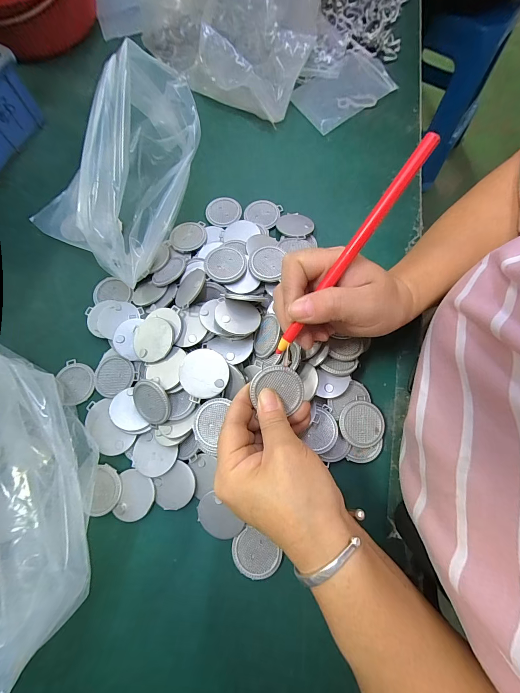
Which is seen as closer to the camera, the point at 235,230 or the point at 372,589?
the point at 372,589

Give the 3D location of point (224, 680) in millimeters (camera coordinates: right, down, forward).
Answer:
(-26, 252, 230)

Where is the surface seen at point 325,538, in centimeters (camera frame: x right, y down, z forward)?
(3.6, 10.7, 16.9)

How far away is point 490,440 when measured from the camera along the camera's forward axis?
0.543 feet

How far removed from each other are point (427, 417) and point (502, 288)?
0.092 meters

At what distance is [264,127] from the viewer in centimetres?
39.0

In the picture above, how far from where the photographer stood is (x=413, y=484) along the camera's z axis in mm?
205

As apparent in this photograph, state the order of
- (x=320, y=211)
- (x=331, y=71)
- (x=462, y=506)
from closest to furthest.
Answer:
(x=462, y=506), (x=320, y=211), (x=331, y=71)

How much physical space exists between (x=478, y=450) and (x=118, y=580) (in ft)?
0.928

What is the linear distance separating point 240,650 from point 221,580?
0.162 feet

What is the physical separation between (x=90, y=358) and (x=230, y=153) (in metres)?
0.299

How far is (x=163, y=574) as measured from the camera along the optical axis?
24.9 cm

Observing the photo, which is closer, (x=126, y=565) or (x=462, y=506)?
(x=462, y=506)

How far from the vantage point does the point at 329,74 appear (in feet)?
1.328

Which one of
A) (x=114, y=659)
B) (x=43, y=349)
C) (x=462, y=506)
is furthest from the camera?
(x=43, y=349)

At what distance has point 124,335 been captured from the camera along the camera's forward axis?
0.291 metres

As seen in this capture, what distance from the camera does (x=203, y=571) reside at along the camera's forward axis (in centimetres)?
25.0

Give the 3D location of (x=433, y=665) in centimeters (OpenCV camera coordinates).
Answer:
(9.1, 16.8, 16.0)

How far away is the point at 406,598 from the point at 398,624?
0.019m

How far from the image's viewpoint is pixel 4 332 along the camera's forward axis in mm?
314

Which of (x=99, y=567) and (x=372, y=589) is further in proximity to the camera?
(x=99, y=567)

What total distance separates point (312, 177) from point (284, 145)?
6.0cm

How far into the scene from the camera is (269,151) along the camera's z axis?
38.1cm
